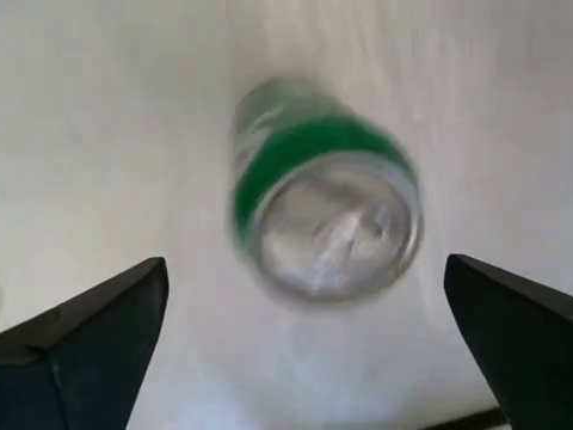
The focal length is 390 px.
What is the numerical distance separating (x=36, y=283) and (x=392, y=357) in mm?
270

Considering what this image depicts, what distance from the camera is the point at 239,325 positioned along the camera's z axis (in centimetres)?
28.5

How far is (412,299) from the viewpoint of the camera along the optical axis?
11.50 inches

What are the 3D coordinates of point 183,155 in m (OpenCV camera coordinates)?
(-0.060, -0.034, 0.221)

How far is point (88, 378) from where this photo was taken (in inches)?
2.67

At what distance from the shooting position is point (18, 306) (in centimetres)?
25.5

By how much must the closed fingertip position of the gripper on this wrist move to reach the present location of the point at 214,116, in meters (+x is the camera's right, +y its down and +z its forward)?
(-0.046, -0.072, 0.103)

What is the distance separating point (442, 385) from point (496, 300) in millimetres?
299

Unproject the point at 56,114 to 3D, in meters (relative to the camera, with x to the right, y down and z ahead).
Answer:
(-0.123, -0.054, 0.202)

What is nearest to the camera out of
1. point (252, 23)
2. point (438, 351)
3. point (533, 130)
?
point (252, 23)

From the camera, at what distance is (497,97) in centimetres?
22.8

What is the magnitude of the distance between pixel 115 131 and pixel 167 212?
0.182 ft

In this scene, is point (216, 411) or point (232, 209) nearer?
point (232, 209)

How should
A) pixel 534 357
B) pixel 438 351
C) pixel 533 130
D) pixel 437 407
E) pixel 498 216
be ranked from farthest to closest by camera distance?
pixel 437 407
pixel 438 351
pixel 498 216
pixel 533 130
pixel 534 357

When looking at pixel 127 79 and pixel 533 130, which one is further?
pixel 533 130

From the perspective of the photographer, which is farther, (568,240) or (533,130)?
(568,240)

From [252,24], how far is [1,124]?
0.473ft

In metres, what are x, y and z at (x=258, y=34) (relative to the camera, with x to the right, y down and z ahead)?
(-0.015, -0.092, 0.197)

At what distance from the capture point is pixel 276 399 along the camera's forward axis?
32.7 cm

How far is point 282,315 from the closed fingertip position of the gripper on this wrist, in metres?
0.184

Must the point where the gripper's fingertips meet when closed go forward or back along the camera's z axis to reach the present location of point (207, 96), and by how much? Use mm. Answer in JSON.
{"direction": "forward", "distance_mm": 98}

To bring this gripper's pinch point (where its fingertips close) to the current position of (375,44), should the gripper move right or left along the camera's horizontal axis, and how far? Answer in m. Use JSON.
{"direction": "right", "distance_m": 0.041}

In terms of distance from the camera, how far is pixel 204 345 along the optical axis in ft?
0.952

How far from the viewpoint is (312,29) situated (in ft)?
0.651

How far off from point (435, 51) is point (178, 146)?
5.92 inches

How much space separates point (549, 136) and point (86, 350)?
0.274m

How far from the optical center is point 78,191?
223 mm
